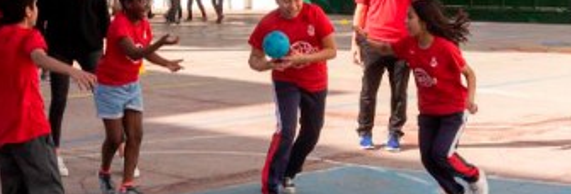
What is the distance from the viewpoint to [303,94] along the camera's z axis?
791cm

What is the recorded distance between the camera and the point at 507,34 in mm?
24576

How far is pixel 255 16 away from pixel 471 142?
2250 centimetres

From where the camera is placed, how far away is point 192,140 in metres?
10.9

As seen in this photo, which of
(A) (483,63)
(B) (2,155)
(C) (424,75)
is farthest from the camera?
(A) (483,63)

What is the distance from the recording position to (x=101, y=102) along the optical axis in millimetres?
8142

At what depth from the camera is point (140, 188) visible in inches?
342

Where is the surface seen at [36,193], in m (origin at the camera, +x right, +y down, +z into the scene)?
(-1.14, 0.44, 5.98)

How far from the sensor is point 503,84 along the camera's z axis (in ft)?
50.1

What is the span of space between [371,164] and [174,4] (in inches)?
814

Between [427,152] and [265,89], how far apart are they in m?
7.28

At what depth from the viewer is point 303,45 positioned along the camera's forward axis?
7.87 m

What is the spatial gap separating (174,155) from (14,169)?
406 cm

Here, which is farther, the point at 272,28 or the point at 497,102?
the point at 497,102

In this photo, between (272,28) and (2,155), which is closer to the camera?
(2,155)

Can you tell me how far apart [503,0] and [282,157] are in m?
22.7

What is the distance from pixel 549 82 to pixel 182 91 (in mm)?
4375

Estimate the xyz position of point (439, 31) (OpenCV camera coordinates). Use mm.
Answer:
(920, -391, 7713)

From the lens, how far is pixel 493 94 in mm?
14182

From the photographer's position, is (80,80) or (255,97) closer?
(80,80)

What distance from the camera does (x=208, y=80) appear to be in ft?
52.7

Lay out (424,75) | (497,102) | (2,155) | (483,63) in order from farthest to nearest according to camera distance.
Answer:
1. (483,63)
2. (497,102)
3. (424,75)
4. (2,155)

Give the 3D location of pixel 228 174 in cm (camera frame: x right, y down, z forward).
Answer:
(-40, 55, 923)
